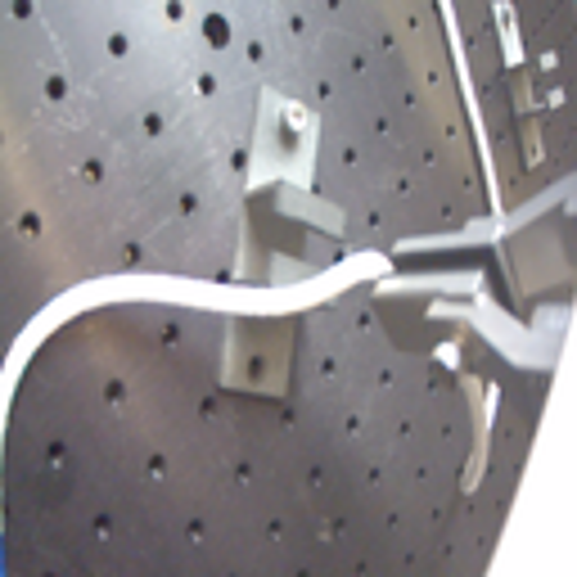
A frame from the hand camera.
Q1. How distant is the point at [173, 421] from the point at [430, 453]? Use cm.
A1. 14.0

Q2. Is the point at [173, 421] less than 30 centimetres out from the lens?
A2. yes

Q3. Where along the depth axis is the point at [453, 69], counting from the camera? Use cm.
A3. 25.0

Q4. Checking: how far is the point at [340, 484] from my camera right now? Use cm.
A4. 20.2

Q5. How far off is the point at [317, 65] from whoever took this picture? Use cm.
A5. 19.5

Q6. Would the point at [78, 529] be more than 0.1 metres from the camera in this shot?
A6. yes

